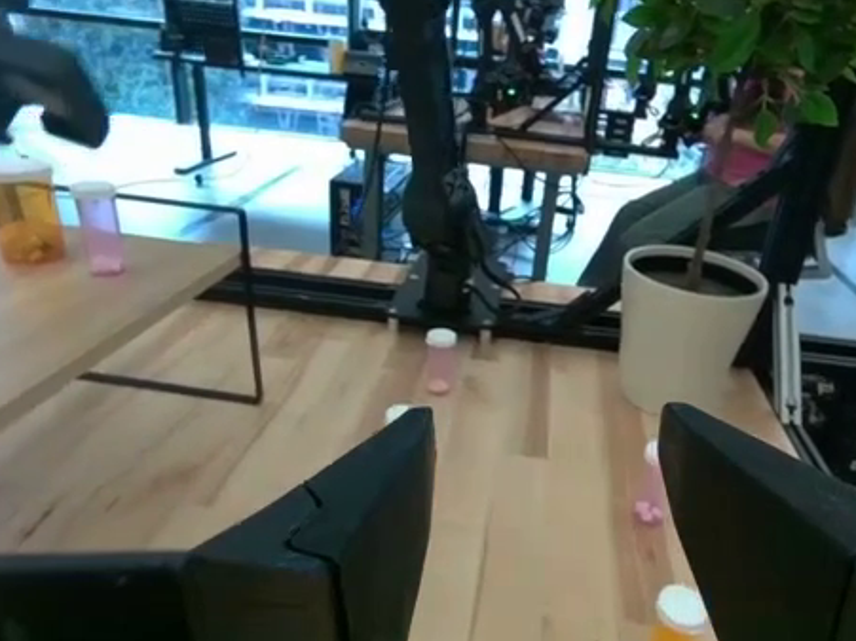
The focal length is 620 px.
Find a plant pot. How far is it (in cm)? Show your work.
Pixel: (684, 327)
Edges: (624, 327), (747, 333)
Span in pixels = √((747 - 624)² + (333 - 327)²) = 123 px
Physical span ≈ 11.1 cm
Depth = focal length × physical span / span in pixels = 620 × 11.1 / 123 = 56.0 cm
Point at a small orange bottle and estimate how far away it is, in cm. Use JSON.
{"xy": [680, 630], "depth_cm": 32.0}
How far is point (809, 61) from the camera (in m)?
0.435
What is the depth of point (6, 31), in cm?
25.0
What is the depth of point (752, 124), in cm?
50.5
